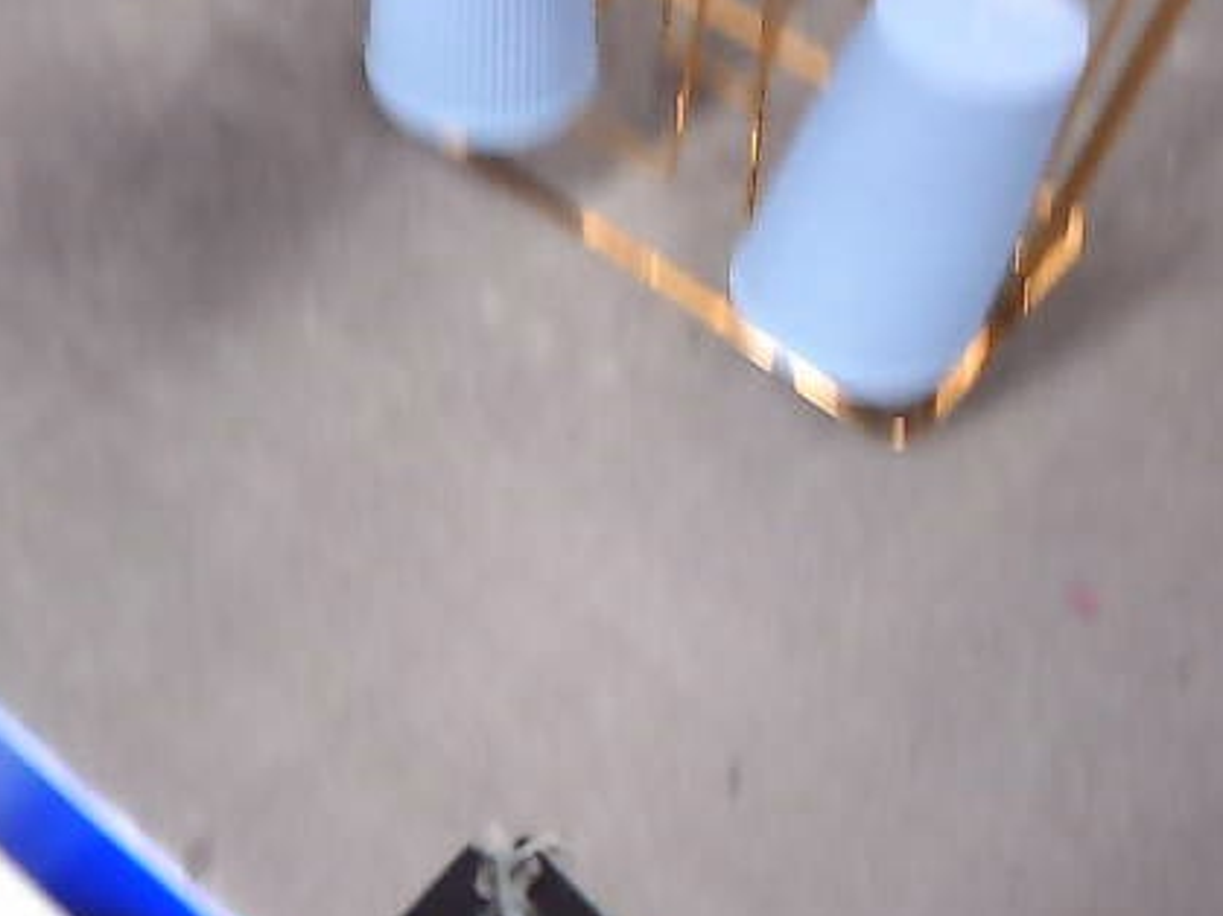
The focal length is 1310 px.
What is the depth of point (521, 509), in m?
0.436
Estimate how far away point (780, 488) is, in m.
0.441
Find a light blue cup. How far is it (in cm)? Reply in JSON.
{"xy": [877, 249], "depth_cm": 36.9}
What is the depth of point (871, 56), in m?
0.338
